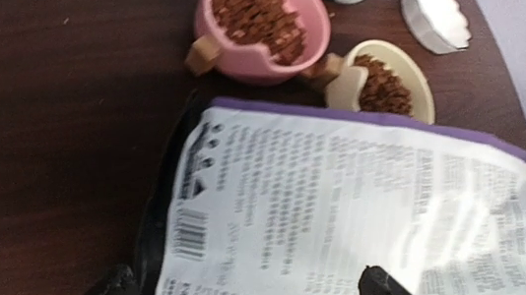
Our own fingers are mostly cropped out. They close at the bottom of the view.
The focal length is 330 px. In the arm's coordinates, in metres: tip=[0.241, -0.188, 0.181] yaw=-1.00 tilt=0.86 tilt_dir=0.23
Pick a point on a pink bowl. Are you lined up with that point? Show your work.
Pink bowl: pixel (247, 63)
Spot straight below the gripper: (187, 262)
Error right in the picture ≈ 0.045 m
Error up in the picture ≈ 0.151 m
Picture right, in the arm's axes = (cos(yaw), sin(yaw)) = (cos(-1.00), sin(-1.00)) = (0.540, -0.841)
Picture up, in the arm's axes = (-sin(yaw), cos(yaw)) = (0.841, 0.540)
Move = error right × picture right + error up × picture up = 0.045 × (0.540, -0.841) + 0.151 × (0.841, 0.540) = (0.151, 0.044) m
New position = tip + move = (0.241, -0.188) + (0.151, 0.044) = (0.392, -0.144) m
Length of the move = √(0.151² + 0.044²) = 0.157 m
Lined up (within 0.02 m)? 0.157 ≥ 0.02, so no
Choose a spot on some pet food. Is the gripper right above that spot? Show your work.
Pet food: pixel (251, 16)
Spot straight below the gripper: (187, 262)
Error right in the picture ≈ 0.056 m
Error up in the picture ≈ 0.217 m
Picture right, in the arm's axes = (cos(yaw), sin(yaw)) = (cos(-1.00), sin(-1.00)) = (0.540, -0.841)
Picture up, in the arm's axes = (-sin(yaw), cos(yaw)) = (0.841, 0.540)
Move = error right × picture right + error up × picture up = 0.056 × (0.540, -0.841) + 0.217 × (0.841, 0.540) = (0.213, 0.070) m
New position = tip + move = (0.241, -0.188) + (0.213, 0.070) = (0.454, -0.118) m
Length of the move = √(0.213² + 0.070²) = 0.224 m
Lined up (within 0.02 m)? 0.224 ≥ 0.02, so no
